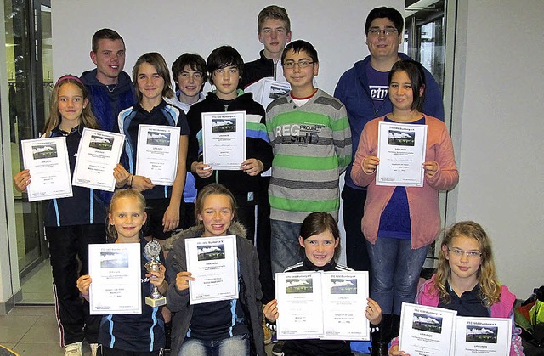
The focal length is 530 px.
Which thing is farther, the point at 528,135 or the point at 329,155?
the point at 528,135

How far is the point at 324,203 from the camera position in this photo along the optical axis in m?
3.42

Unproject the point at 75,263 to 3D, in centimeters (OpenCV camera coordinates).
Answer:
(-130, 57, 352)

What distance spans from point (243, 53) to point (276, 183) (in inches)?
57.6

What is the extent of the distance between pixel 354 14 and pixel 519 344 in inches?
112

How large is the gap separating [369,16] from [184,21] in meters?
1.56

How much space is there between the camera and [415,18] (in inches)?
185

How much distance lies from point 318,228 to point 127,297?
1087 mm

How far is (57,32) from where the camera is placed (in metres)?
4.29

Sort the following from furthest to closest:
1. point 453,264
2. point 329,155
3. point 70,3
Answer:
1. point 70,3
2. point 329,155
3. point 453,264

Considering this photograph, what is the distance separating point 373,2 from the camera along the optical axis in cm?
433

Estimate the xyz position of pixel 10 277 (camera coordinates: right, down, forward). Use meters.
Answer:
(-2.20, 0.84, 4.48)

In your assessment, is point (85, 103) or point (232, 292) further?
point (85, 103)

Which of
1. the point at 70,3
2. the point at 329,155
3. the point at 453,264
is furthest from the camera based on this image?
the point at 70,3

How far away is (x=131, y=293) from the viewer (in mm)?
2818

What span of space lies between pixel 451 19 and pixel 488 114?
902mm

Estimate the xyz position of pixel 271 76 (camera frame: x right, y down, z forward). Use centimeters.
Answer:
(0, -76, 397)

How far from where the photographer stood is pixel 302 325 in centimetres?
274

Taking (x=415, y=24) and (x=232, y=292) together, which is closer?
(x=232, y=292)

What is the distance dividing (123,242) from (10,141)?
2.27 meters

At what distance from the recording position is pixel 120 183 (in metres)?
3.37

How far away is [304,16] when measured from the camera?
4.40 m

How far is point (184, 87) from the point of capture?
3850mm
